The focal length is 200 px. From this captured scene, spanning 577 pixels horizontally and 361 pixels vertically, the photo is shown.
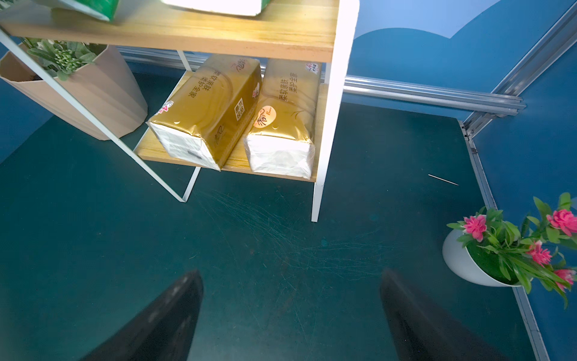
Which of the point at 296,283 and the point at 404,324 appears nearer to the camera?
the point at 404,324

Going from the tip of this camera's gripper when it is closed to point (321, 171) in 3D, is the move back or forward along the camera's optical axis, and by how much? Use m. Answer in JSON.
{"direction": "forward", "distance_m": 0.166}

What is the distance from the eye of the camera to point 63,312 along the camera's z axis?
0.340 meters

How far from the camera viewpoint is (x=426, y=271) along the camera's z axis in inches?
14.73

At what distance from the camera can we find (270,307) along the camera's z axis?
346 mm

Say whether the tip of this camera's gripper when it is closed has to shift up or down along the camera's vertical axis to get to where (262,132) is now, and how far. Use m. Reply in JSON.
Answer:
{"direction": "up", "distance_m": 0.093}

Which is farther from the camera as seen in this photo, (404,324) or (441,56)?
(441,56)

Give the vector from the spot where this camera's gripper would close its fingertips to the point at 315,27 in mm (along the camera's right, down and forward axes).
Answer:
(21, -157, 63)

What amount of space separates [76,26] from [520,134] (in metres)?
0.754

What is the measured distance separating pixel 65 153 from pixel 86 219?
0.710 ft

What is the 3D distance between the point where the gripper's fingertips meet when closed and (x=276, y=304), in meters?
0.300

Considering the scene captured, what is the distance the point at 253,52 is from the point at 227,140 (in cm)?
14.9

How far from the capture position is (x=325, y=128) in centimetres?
20.0

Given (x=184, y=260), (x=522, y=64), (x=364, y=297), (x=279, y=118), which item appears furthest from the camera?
(x=522, y=64)

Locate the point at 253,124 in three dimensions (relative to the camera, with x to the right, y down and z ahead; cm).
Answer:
(-3.9, -5.2, 23.5)

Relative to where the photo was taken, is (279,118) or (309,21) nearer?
(309,21)

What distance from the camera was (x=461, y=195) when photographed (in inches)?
17.79

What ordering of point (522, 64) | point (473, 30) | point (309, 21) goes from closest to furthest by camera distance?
point (309, 21) → point (473, 30) → point (522, 64)

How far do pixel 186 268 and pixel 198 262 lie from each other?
0.071 feet

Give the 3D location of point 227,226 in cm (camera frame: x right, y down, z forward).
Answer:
(-12.4, 10.3, 41.9)

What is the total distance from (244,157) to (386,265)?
32.1 cm

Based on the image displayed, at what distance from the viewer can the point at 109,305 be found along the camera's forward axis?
1.135ft

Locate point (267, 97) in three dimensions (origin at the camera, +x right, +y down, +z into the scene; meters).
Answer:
(-0.026, -0.089, 0.254)

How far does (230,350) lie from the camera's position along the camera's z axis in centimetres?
31.7

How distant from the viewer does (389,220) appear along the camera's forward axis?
1.393ft

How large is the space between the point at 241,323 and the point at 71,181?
0.497m

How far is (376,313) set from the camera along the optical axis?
0.342m
